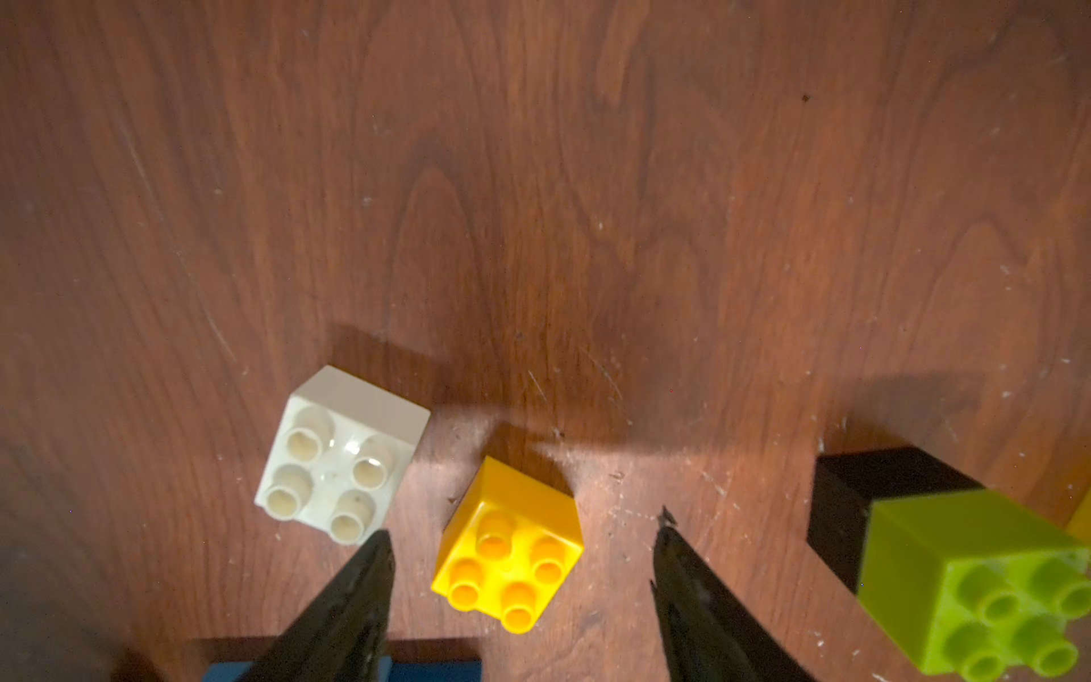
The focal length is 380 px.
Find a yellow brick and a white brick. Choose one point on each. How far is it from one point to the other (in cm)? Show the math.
Yellow brick: at (513, 549), depth: about 10.4 cm
White brick: at (342, 449), depth: about 9.5 cm
Offset across the image: about 5.0 cm
Depth offset = 10.4 - 9.5 = 0.9 cm
Distance = sqrt(offset across the image^2 + depth offset^2) = sqrt(5.0^2 + 0.9^2) = 5.1 cm
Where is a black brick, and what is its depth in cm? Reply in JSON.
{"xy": [856, 496], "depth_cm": 10.6}
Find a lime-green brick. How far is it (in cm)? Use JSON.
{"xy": [973, 578], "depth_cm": 8.4}
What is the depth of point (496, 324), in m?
0.106
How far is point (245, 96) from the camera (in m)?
0.089
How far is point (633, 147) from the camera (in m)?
0.096
